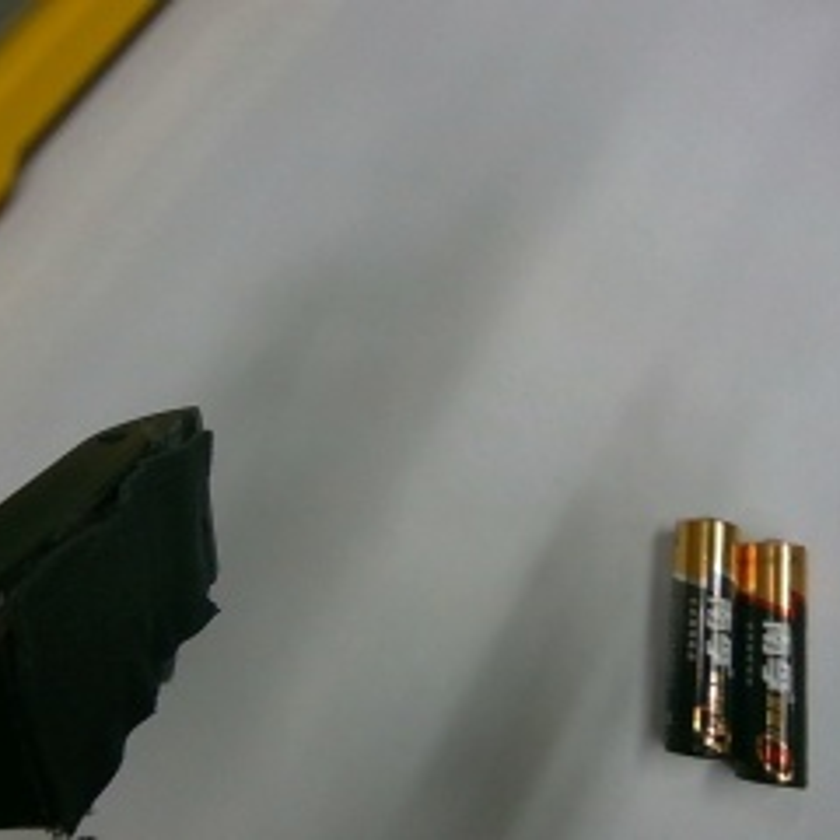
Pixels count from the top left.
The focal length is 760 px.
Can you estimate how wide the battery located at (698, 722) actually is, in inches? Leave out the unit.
0.5

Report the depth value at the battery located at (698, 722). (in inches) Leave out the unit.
6.0

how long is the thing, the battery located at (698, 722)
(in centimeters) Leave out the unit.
4.8

